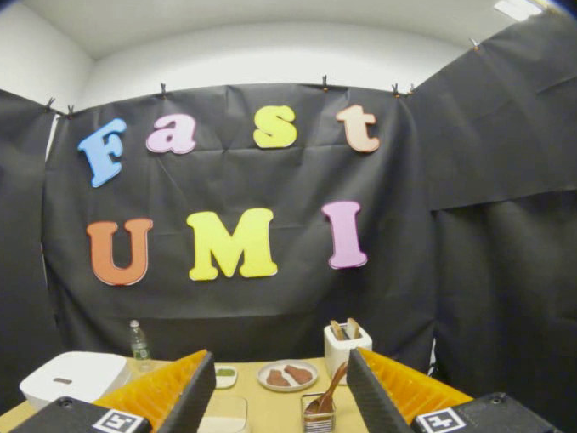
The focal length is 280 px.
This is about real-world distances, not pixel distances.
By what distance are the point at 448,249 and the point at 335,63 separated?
1.392m

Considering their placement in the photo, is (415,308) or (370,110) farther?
(370,110)

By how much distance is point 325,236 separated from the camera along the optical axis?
3.864 ft

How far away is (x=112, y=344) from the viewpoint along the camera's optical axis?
90.7 centimetres

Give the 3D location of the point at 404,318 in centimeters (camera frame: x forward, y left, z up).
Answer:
(114.3, -56.2, -53.6)

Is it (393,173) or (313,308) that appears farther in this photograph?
(393,173)

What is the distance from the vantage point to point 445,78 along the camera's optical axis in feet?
3.416

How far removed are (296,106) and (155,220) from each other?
3.060 feet

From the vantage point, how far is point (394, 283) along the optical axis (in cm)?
117.5

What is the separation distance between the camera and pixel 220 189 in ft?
3.823

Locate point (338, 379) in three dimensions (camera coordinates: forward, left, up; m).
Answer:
(0.509, -0.119, -0.413)

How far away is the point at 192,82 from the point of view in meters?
1.272

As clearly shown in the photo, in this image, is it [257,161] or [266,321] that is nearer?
[266,321]

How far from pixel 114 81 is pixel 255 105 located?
920mm

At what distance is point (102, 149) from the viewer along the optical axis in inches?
41.13

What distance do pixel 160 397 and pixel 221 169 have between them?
3.860 feet

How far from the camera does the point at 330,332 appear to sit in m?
0.848
